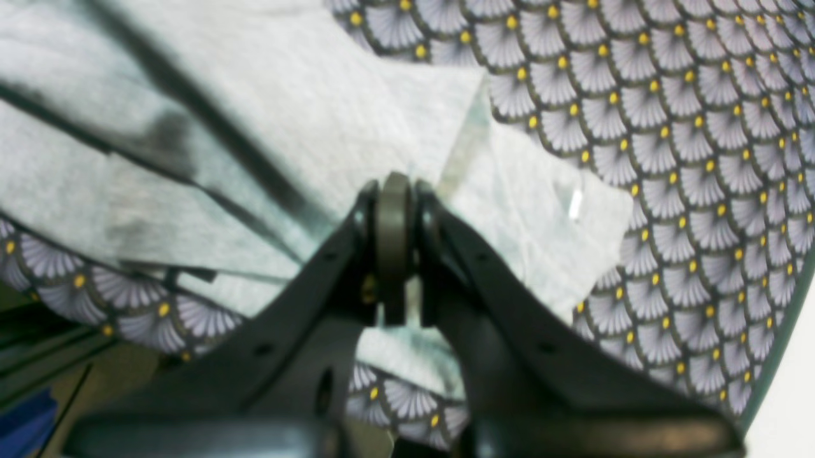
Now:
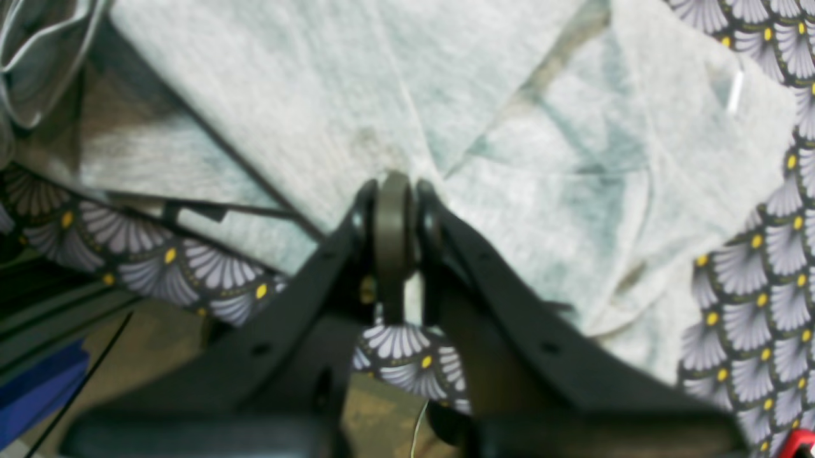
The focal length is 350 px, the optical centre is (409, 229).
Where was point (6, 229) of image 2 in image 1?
[20, 287]
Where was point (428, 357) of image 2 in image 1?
[375, 389]
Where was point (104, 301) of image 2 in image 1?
[70, 351]
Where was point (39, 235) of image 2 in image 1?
[53, 294]
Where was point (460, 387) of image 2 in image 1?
[401, 414]
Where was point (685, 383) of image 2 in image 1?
hidden
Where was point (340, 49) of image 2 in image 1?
[310, 158]
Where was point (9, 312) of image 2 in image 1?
out of view
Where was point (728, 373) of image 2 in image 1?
hidden
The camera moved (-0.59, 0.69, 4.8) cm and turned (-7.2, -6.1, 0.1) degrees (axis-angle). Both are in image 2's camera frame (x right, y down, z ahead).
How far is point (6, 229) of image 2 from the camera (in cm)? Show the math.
Match in image 1: (20, 287)
Lens distortion: too large to triangulate
Depth by eye ≈ 13.2 cm
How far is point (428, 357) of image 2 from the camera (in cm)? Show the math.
Match in image 1: (375, 389)
Lens distortion: small
With the camera's turn undone = (375, 389) rotated by (7.2, 6.1, -0.1) degrees = (413, 338)
Shift in y = 338 - 357 = -19 px
Pixels from centre = 338 - 229 = 109 px
Depth = (focal length · move down - pixels from centre · move ahead) / shift = (350 · 0.69 - 109 · 4.8) / (-19) = (241.5 - 523.2) / (-19) = -281.7 / (-19) = 14.8 cm
